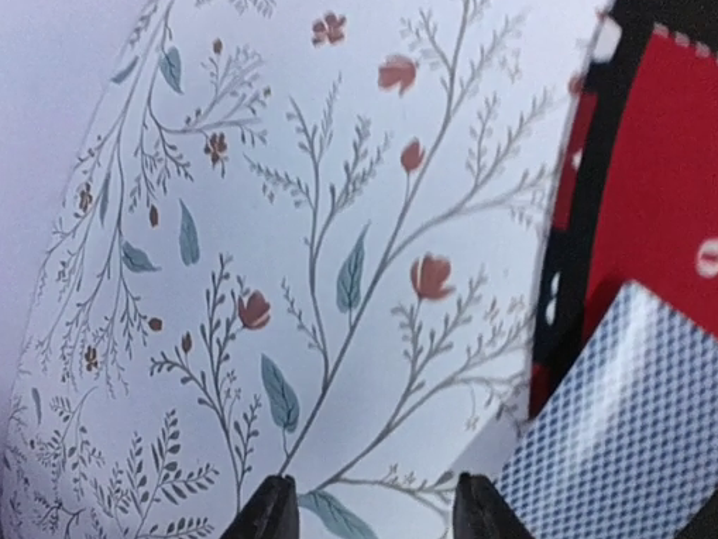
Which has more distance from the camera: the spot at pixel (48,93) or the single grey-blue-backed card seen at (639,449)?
The spot at pixel (48,93)

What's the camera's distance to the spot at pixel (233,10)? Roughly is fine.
20 centimeters

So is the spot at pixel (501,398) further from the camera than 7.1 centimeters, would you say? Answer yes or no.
Yes

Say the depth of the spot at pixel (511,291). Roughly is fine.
14 centimeters

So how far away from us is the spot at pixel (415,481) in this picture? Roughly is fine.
15 centimeters

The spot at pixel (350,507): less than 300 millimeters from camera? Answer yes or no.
Yes

